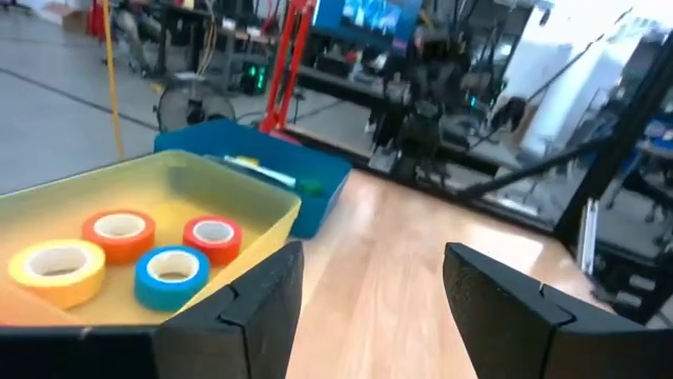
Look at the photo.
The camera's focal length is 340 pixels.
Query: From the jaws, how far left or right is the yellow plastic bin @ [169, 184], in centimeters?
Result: Left 24 cm.
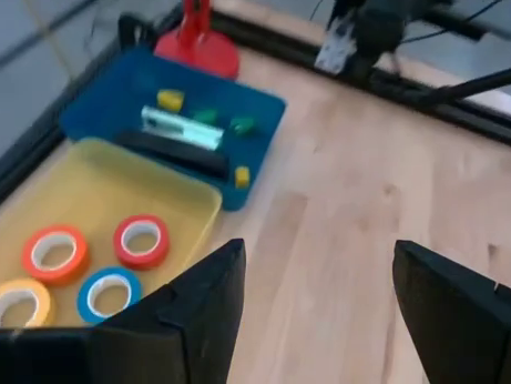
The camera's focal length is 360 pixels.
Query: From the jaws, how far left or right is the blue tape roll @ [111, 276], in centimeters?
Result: Left 19 cm.
